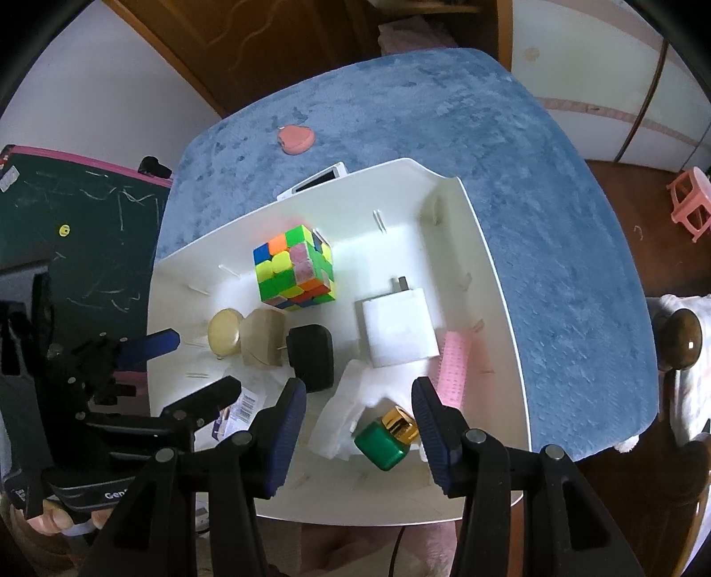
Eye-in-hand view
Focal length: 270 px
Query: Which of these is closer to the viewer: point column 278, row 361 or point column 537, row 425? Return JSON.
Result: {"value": "point column 537, row 425"}
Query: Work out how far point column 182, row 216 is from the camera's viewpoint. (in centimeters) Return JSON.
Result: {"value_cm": 37.0}
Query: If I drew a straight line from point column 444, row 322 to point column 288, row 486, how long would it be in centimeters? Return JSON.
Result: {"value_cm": 20.4}
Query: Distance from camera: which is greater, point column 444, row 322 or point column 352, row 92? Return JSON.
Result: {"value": "point column 352, row 92"}
